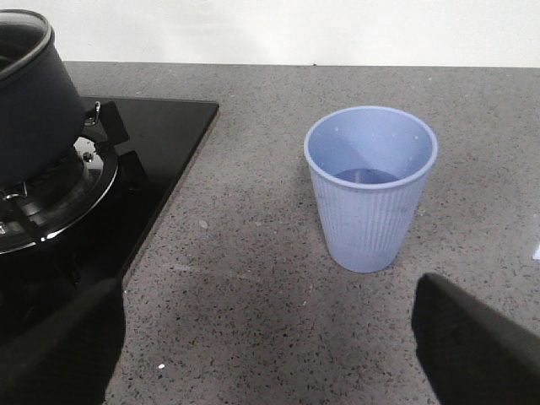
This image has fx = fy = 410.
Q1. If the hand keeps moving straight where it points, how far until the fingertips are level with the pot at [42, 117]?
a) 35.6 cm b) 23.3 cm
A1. b

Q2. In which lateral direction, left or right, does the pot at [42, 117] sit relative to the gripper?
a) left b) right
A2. a

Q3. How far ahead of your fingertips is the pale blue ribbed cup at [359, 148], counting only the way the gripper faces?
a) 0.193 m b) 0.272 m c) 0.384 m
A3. a

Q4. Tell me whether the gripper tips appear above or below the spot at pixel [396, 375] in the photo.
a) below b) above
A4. b

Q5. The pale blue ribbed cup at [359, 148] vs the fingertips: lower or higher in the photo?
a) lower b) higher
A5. b

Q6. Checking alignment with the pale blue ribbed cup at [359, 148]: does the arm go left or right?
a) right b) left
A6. a

